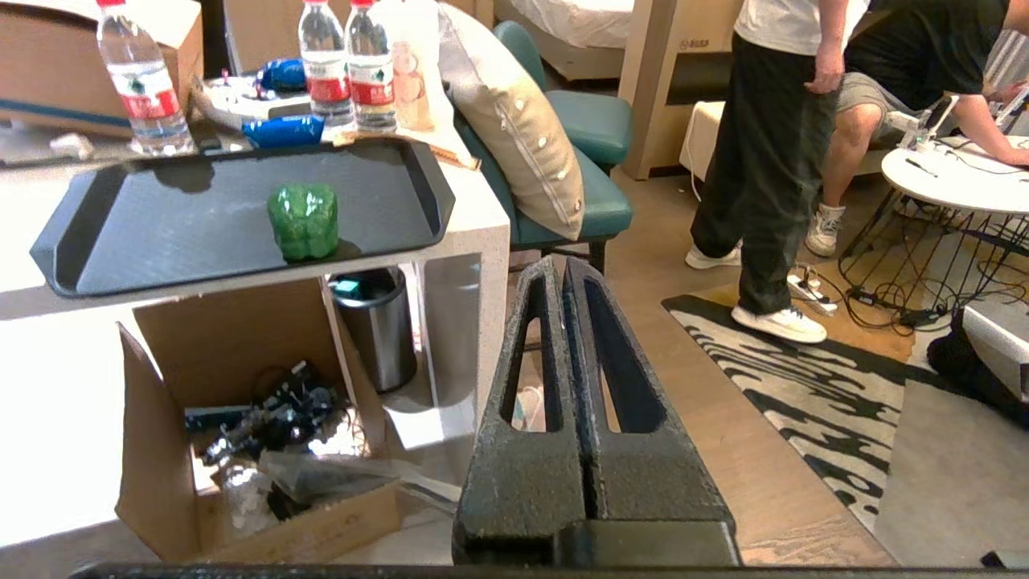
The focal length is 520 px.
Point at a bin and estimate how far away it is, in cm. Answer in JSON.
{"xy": [379, 322], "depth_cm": 132.5}
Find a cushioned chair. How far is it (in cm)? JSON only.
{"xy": [604, 206], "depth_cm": 120.7}
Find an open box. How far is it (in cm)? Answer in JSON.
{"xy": [240, 449], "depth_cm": 122.7}
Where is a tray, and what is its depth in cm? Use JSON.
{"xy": [160, 240], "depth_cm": 58.1}
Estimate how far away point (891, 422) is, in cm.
153.1
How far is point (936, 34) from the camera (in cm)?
181.4
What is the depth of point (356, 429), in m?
1.358
